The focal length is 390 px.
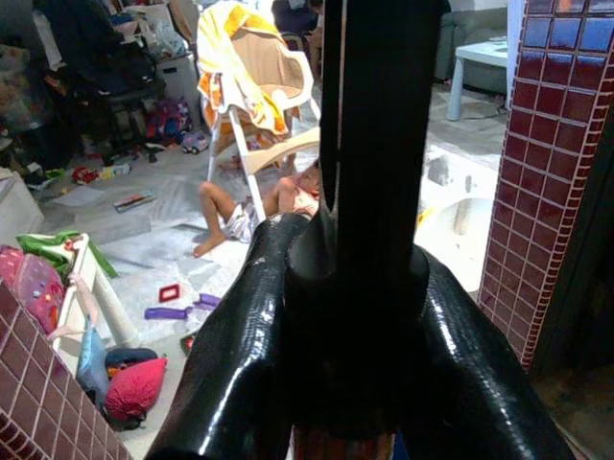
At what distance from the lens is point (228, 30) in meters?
1.440

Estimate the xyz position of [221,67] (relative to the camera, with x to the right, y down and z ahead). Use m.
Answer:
(-0.319, -0.577, 1.386)

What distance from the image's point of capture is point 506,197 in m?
0.757

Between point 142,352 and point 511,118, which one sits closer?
point 511,118

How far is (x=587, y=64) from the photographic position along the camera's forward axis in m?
0.533

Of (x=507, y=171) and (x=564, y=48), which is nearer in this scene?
(x=564, y=48)

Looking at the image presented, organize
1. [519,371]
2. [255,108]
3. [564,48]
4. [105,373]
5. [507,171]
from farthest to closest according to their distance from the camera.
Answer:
[255,108]
[105,373]
[507,171]
[564,48]
[519,371]

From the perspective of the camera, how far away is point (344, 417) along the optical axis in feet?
0.229

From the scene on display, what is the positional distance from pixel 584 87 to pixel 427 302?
0.638m

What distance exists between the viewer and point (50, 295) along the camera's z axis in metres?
0.764

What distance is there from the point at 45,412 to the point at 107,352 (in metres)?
0.676

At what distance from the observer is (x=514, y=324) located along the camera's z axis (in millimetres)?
843

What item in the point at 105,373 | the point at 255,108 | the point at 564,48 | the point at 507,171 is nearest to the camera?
the point at 564,48

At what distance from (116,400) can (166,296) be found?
43.3 cm

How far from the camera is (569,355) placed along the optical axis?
893mm

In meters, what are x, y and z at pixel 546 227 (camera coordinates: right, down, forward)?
(0.416, -0.003, 0.683)

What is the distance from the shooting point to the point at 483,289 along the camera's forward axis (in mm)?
912

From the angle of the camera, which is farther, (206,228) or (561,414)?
(206,228)

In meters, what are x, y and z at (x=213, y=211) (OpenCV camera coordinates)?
(-0.381, -0.070, 1.532)

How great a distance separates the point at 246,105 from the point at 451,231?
0.847 meters

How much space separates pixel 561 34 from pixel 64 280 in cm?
104.4

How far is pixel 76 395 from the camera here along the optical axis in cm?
60.7

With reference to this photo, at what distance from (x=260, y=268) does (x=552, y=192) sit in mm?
715
